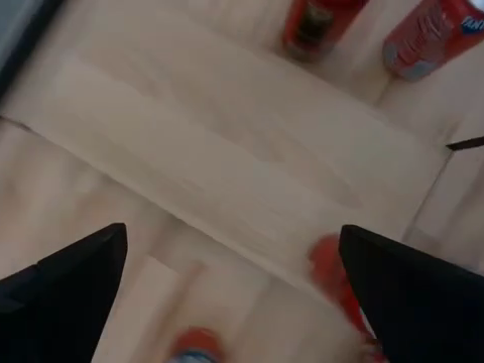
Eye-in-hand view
Someone faces the lens and wants the canned beverage @ (445, 25). Starting from the red cola can @ (320, 18), which way should they reach, their left or right? -> Left.
Sweeping across the picture rightward, which of the canned beverage @ (445, 25) or the red cola can @ (320, 18) gets touched last? -> The canned beverage.
